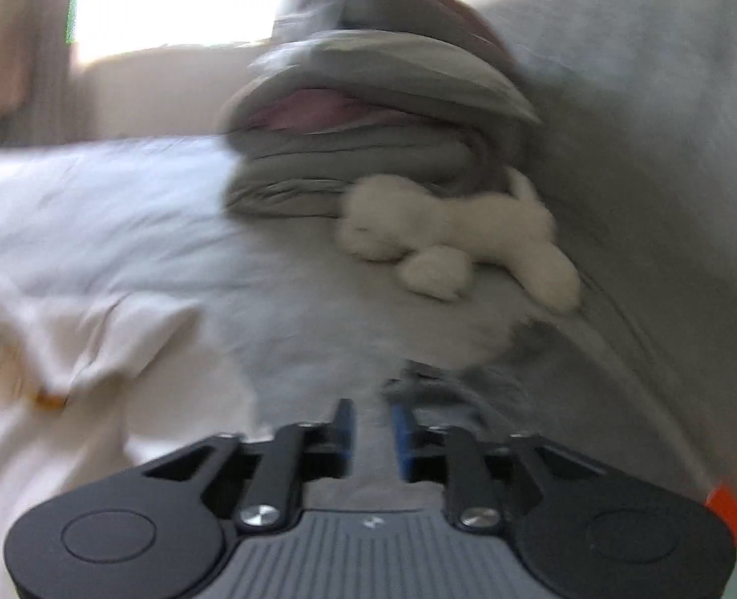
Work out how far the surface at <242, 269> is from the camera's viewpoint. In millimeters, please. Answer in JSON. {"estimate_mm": 420}
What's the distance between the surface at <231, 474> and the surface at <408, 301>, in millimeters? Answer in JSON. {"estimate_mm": 341}
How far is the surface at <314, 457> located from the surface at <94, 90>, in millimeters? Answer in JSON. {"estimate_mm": 2709}
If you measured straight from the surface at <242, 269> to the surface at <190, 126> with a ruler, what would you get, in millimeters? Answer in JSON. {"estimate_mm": 2110}
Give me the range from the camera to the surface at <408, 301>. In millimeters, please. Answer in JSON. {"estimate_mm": 403}
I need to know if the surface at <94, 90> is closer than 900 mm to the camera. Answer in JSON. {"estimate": false}
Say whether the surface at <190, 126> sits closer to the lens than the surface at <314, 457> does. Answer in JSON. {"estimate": false}
